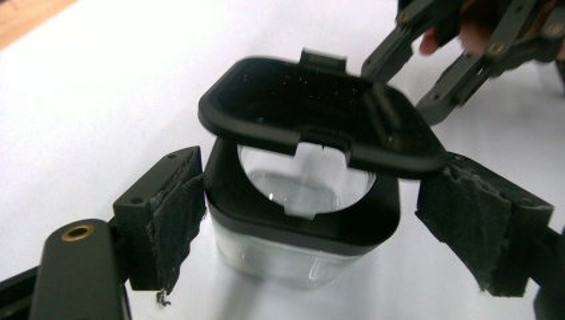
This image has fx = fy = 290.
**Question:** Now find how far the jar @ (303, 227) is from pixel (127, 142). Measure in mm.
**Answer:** 163 mm

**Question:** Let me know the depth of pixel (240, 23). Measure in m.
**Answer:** 0.302 m

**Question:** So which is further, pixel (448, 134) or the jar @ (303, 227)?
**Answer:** pixel (448, 134)

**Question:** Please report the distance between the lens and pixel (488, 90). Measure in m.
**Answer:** 0.286 m

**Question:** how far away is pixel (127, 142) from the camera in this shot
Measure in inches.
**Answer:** 8.1 in

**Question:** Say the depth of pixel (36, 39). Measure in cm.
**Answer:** 25.4 cm

